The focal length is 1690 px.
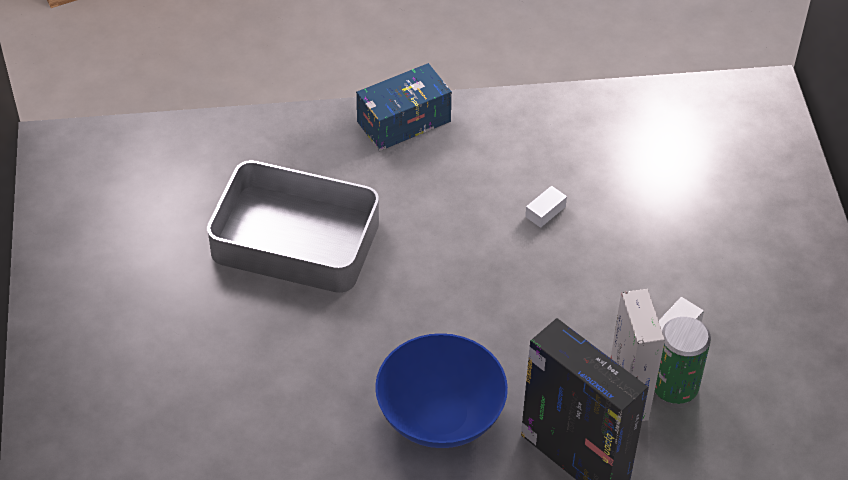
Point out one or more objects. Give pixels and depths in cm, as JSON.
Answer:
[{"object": "can", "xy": [682, 359], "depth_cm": 226.0}, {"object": "block", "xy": [546, 206], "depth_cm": 254.1}]

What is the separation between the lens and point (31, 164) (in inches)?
103.03

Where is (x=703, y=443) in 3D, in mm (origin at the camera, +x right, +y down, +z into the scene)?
(381, 277, 2306)

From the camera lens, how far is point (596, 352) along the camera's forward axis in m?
2.13

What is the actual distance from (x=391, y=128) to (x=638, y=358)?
62.0 centimetres

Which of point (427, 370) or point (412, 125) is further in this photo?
point (412, 125)

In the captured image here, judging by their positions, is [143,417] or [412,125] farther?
[412,125]

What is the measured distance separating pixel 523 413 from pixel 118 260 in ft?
2.16

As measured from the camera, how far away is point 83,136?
104.54 inches

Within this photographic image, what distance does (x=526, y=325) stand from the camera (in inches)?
95.65

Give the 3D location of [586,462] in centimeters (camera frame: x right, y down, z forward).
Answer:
(21.3, 29.1, 221.7)

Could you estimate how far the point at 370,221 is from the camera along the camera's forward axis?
8.130 feet

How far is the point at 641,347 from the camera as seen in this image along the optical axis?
7.175ft

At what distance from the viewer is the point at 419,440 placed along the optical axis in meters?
2.23

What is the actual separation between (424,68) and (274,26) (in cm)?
113.1

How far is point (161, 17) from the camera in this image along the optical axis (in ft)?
12.27

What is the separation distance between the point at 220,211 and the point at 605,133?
624 mm
